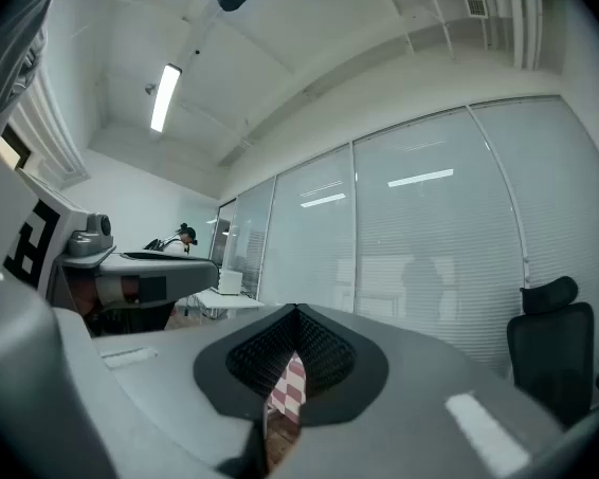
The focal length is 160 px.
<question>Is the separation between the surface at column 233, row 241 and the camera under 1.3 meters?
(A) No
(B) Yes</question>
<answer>A</answer>
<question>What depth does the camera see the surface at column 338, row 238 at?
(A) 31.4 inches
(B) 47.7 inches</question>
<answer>B</answer>
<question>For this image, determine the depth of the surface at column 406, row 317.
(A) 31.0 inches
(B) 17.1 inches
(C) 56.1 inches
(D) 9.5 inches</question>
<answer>A</answer>
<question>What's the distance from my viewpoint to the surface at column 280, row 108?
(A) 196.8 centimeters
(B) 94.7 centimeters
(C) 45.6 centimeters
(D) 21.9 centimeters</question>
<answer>A</answer>
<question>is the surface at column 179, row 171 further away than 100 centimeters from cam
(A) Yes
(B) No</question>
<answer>A</answer>
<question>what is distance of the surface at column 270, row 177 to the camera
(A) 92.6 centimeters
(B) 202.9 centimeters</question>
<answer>B</answer>
